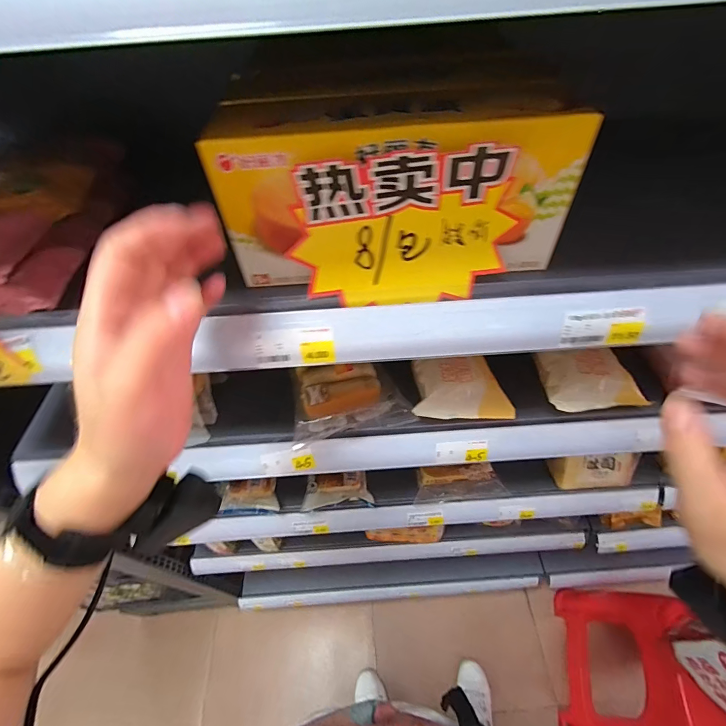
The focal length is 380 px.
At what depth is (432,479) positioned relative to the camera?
62.4 centimetres

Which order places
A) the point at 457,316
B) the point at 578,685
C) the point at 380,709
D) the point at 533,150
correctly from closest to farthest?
1. the point at 533,150
2. the point at 457,316
3. the point at 380,709
4. the point at 578,685

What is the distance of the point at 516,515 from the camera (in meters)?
0.637

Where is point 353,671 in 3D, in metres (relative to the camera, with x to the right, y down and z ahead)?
(-0.028, 0.931, 1.152)

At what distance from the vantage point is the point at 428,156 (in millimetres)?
219

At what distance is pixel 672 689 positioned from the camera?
0.736 m

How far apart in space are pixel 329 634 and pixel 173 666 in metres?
0.466

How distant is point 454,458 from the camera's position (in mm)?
445

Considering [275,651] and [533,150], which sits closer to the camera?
[533,150]

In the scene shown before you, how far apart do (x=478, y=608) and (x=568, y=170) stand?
1.330 m

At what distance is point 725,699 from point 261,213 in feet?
3.350

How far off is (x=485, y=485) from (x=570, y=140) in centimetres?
51.3

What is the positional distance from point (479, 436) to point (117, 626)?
4.282 feet

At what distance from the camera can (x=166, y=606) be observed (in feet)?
3.589

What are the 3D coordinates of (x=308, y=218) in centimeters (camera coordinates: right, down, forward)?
(-3.6, -9.6, 25.3)

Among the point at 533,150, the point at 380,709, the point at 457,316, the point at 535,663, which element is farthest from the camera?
the point at 535,663

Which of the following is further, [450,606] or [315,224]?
[450,606]

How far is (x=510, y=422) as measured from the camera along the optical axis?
1.399 feet

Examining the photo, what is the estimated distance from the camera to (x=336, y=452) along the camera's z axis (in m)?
0.439

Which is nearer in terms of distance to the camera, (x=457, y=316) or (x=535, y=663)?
(x=457, y=316)

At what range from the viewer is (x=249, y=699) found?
3.723 ft

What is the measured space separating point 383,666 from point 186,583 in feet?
2.082

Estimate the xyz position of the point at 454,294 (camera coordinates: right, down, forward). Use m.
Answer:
(0.069, -0.051, 0.285)
